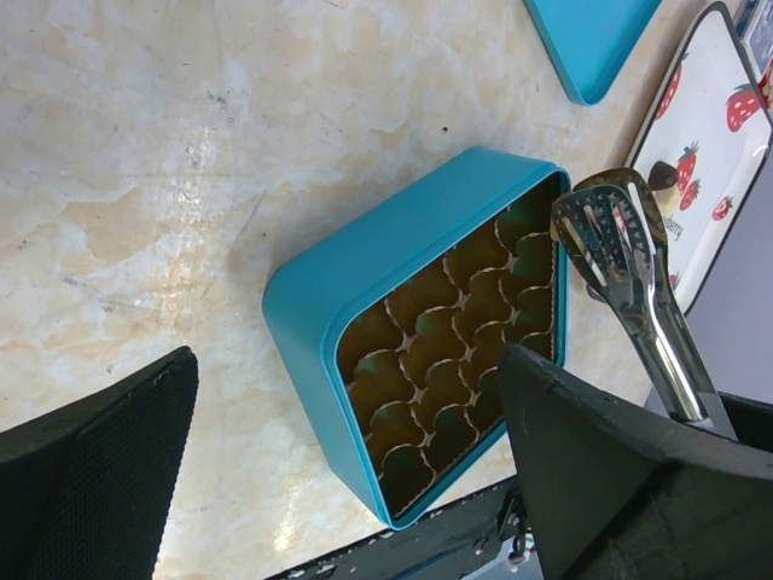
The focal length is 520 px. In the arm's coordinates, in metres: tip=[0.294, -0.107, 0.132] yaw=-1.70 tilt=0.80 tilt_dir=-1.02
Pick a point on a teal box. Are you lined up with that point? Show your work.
Teal box: pixel (337, 280)
Going straight down, the gripper lands at: (184, 251)
Offset right in the picture ≈ 0.058 m
Offset up in the picture ≈ -0.017 m
Picture right, in the arm's axes = (cos(yaw), sin(yaw)) = (cos(-1.70), sin(-1.70)) = (-0.129, -0.992)
Picture up, in the arm's axes = (-sin(yaw), cos(yaw)) = (0.992, -0.129)
Move = offset right · picture right + offset up · picture up = 0.058 · (-0.129, -0.992) + (-0.017) · (0.992, -0.129) = (-0.024, -0.055) m
New position = tip + move = (0.294, -0.107) + (-0.024, -0.055) = (0.270, -0.162) m
Length of the move = √((-0.024)² + (-0.055)²) = 0.060 m
Lined up (within 0.02 m)? 0.060 ≥ 0.02, so no
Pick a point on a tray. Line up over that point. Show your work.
Tray: pixel (590, 30)
Going straight down, the gripper lands at: (184, 251)
Offset right in the picture ≈ 0.295 m
Offset up in the picture ≈ 0.102 m
Picture right, in the arm's axes = (cos(yaw), sin(yaw)) = (cos(-1.70), sin(-1.70)) = (-0.129, -0.992)
Picture up, in the arm's axes = (-sin(yaw), cos(yaw)) = (0.992, -0.129)
Move = offset right · picture right + offset up · picture up = 0.295 · (-0.129, -0.992) + 0.102 · (0.992, -0.129) = (0.063, -0.306) m
New position = tip + move = (0.294, -0.107) + (0.063, -0.306) = (0.357, -0.413) m
Length of the move = √(0.063² + (-0.306)²) = 0.312 m
Lined up to begin with (within 0.02 m)? 0.312 ≥ 0.02, so no
